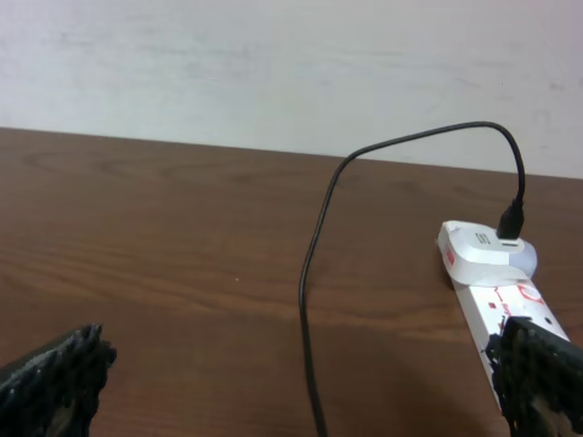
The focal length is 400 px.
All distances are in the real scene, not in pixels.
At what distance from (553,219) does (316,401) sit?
38.0 centimetres

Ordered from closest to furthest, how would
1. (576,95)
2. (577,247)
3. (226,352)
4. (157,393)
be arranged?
(157,393)
(226,352)
(577,247)
(576,95)

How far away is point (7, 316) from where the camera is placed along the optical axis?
31.3 centimetres

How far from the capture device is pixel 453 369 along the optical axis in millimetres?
283

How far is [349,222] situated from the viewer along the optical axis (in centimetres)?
44.4

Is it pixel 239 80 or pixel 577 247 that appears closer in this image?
pixel 577 247

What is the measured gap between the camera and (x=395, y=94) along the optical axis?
1.838 ft

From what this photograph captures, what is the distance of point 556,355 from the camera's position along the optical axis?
7.3 centimetres

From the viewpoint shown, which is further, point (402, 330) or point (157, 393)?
point (402, 330)

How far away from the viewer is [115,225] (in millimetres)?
426

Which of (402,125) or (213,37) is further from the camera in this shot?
(402,125)

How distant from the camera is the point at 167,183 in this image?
0.512 metres

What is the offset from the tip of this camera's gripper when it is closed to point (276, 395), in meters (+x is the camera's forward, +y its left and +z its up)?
(0.167, 0.010, -0.083)

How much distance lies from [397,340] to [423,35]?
1.341 ft

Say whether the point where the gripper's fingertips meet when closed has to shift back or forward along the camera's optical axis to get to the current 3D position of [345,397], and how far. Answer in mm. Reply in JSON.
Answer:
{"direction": "forward", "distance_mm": 168}

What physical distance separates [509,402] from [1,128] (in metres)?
0.799

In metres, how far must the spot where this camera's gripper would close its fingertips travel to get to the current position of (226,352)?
0.212

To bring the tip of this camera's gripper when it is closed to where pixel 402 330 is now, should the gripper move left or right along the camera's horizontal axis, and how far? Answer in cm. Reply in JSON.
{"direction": "right", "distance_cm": 8.8}

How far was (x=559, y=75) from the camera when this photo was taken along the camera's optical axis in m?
0.524

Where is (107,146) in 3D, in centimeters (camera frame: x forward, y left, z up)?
(61.1, 28.7, 11.3)

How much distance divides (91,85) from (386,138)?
45.7cm

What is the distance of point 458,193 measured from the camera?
0.511 metres

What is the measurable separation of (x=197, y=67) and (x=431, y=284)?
437mm

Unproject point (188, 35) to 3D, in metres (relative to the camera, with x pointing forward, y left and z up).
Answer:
(0.545, 0.143, 0.255)

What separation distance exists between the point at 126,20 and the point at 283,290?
1.476 feet

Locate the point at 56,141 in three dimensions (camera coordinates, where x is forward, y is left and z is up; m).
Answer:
(0.620, 0.372, 0.122)

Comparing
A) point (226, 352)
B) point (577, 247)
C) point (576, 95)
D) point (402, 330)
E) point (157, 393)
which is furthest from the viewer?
point (576, 95)
